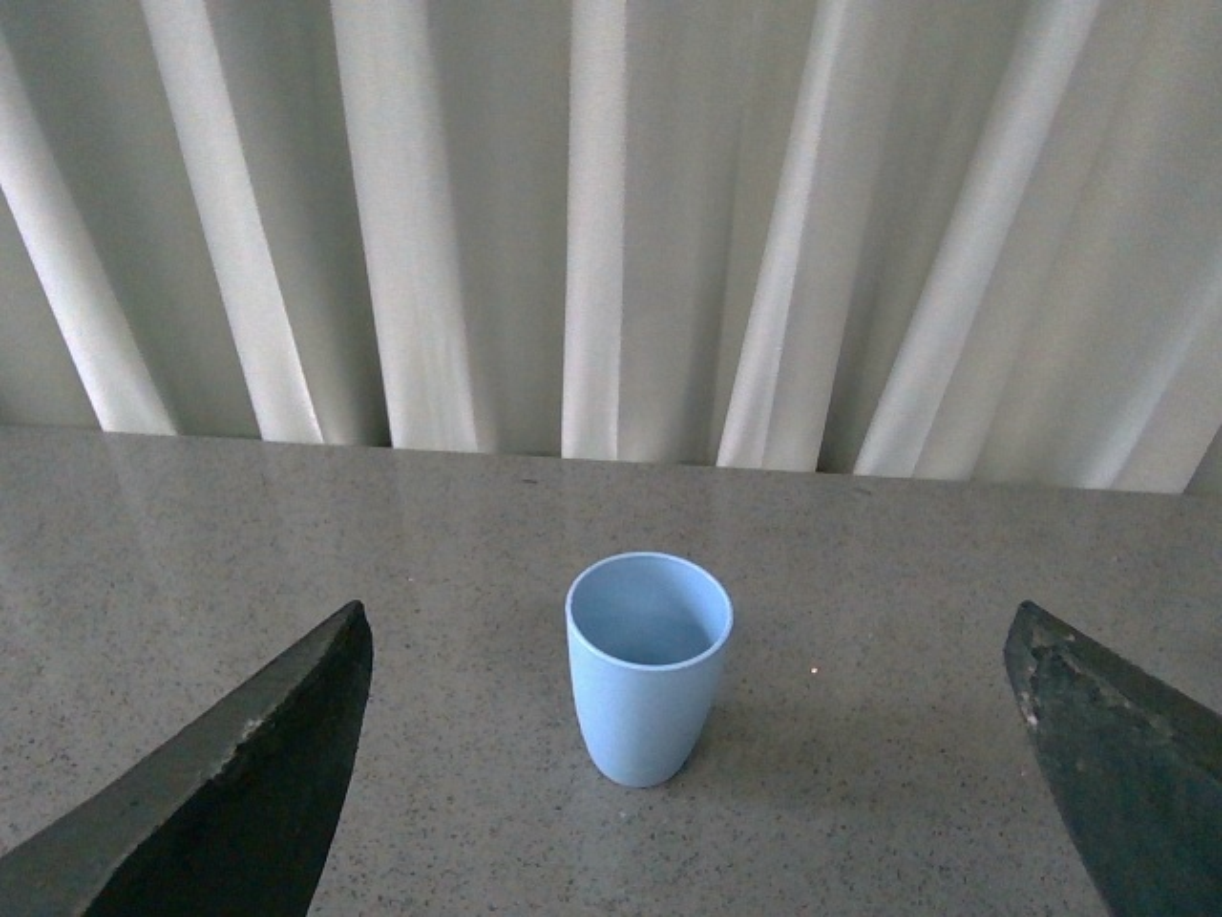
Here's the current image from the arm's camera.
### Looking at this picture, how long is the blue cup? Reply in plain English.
116 mm.

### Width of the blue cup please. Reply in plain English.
Around 67 mm, I'd say.

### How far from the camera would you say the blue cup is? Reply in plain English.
403 mm.

